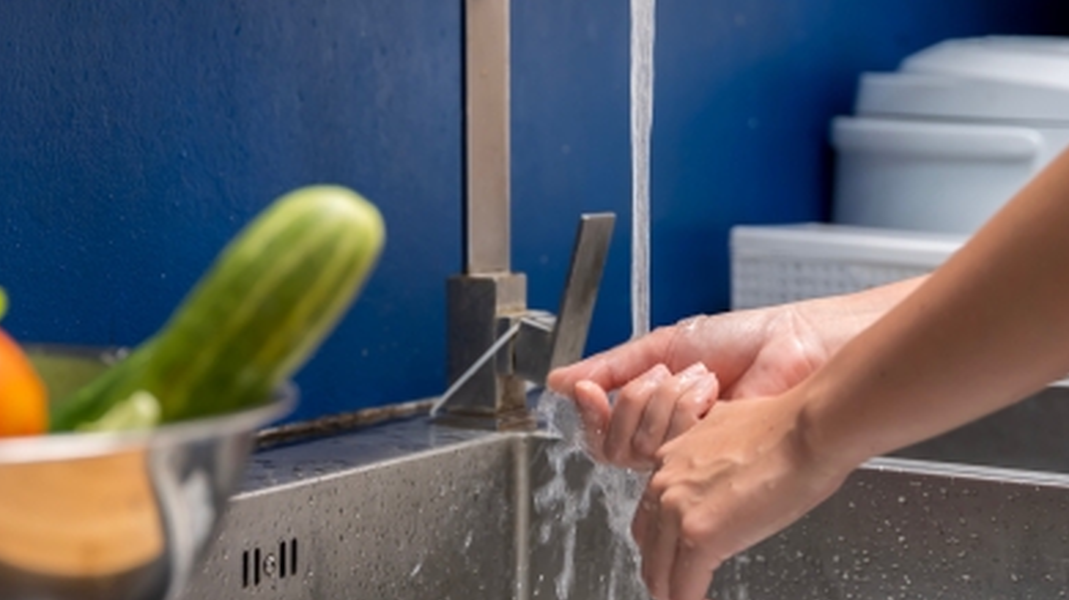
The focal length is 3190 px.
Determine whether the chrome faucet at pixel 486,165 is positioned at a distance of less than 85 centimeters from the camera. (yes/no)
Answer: No
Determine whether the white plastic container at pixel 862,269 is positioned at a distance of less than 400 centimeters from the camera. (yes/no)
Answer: Yes
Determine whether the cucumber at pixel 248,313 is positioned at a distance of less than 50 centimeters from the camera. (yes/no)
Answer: No
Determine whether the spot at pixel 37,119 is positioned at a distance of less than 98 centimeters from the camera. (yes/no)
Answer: No
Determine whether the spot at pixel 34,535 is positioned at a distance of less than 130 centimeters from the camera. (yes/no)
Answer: Yes
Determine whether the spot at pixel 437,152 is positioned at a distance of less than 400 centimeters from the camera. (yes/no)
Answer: Yes
